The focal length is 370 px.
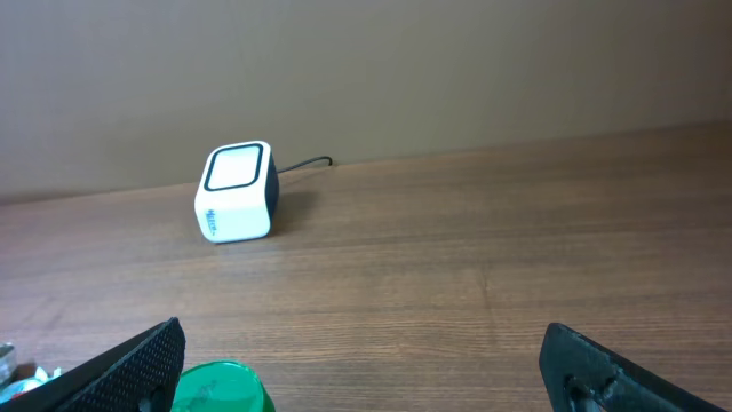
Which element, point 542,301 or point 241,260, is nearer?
point 542,301

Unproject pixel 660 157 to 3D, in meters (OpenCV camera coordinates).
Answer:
(0.395, -0.063, 0.487)

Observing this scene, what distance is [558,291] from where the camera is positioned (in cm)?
31.8

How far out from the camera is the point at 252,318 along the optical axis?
1.133 ft

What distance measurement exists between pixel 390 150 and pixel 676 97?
1.404 feet

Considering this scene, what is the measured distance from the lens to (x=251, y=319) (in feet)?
1.134

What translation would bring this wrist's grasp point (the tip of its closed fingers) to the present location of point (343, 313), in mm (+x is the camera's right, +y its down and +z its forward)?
(-17, 63, 240)

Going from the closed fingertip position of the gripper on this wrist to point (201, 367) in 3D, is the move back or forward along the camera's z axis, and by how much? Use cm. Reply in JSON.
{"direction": "forward", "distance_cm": 10.5}

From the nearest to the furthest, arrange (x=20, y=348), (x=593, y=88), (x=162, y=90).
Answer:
(x=20, y=348)
(x=593, y=88)
(x=162, y=90)

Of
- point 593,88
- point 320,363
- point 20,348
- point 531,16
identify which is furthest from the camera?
point 593,88

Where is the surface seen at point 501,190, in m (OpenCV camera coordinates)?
(0.178, -0.018, 0.474)

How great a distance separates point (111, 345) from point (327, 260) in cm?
21.8

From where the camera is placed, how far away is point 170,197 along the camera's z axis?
0.617m

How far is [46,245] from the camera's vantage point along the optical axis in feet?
1.774

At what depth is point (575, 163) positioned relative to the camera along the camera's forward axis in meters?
0.507

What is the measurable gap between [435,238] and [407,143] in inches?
9.44

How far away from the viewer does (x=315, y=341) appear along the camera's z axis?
0.311 meters

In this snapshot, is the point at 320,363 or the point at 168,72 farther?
the point at 168,72

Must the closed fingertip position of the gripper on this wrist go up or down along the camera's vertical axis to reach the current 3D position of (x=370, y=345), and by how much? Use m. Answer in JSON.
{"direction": "down", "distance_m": 0.079}

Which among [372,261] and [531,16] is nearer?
[372,261]

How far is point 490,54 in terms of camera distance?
1.743ft

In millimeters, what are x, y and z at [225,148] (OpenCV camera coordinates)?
(-189, -78, 513)

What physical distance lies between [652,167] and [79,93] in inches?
33.71

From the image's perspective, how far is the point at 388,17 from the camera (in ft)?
1.697

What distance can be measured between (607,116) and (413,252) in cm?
40.5

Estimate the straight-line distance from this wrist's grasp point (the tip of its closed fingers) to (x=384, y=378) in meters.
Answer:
0.201

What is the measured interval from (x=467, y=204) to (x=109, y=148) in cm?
61.5
